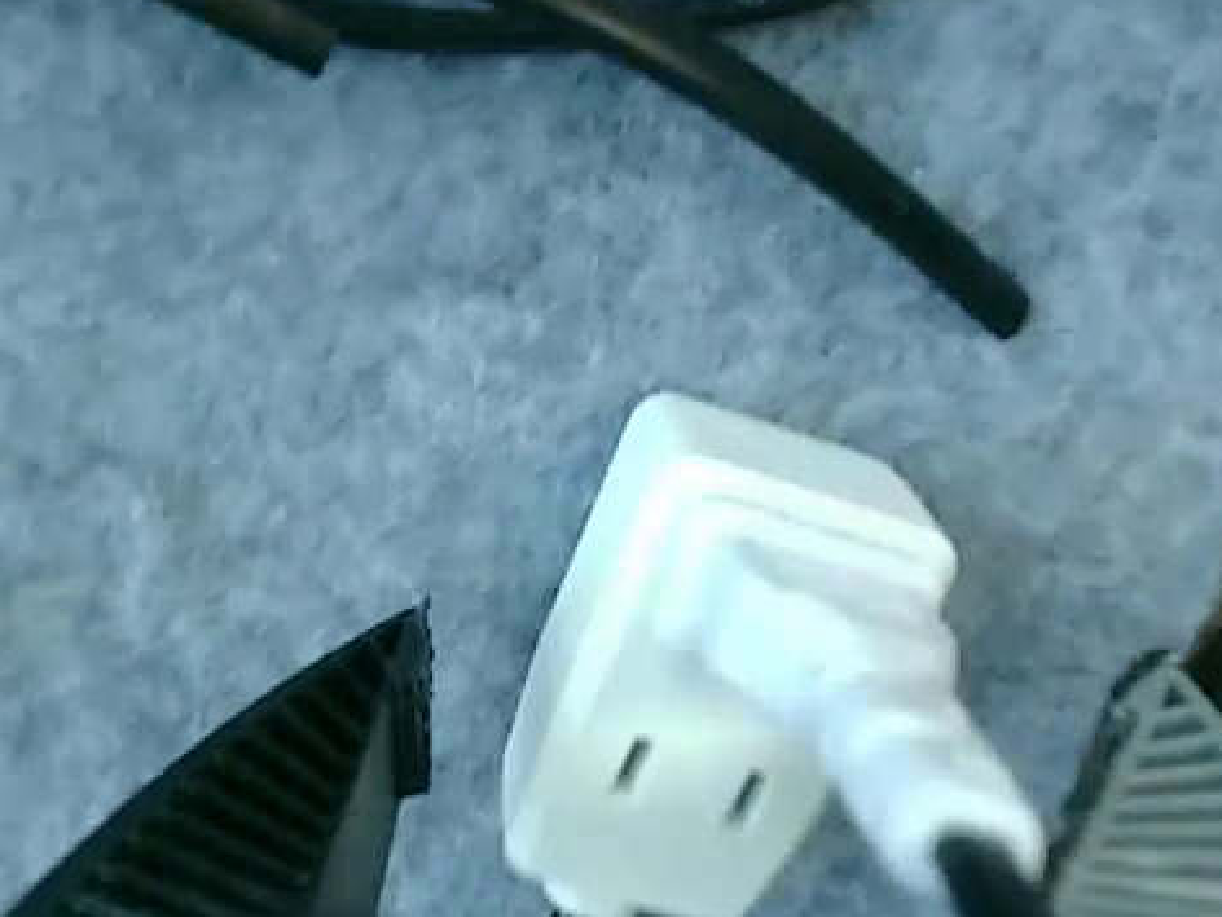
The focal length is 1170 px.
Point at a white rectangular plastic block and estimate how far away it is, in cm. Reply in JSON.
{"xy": [658, 796], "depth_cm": 10.9}
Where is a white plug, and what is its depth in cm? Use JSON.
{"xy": [744, 651], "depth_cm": 9.0}
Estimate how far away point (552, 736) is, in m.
0.11
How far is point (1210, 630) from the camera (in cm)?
12.6
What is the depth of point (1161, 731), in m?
0.10
